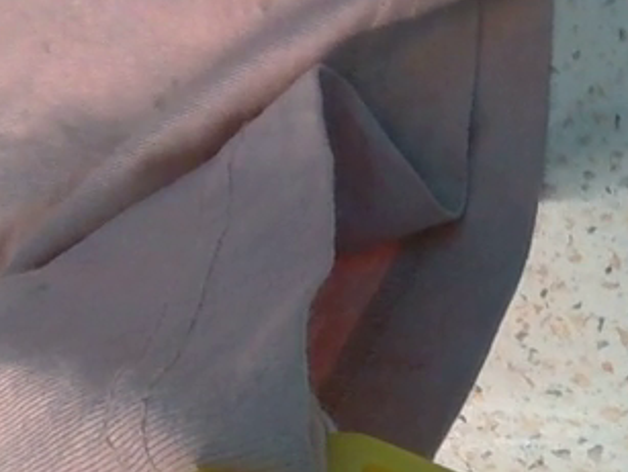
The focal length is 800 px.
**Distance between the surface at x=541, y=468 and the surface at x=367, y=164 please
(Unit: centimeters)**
7.3 centimeters

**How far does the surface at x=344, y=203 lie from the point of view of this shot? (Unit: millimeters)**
161 millimeters

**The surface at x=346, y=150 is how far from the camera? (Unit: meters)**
0.160 meters

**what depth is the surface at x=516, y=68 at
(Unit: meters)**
0.162 meters

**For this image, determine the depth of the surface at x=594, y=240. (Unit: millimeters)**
161 millimeters

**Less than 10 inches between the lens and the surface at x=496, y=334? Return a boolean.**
True

